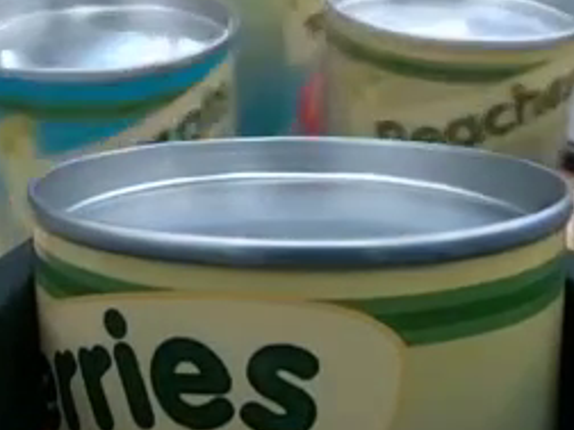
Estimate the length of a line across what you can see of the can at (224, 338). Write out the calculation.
Real size ≈ 5.6 cm
Edges: (42, 338), (559, 338)
Apparent size = 559 - 42 = 517 px
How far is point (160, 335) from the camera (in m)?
0.071
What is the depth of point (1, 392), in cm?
8.0
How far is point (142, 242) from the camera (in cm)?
7.0
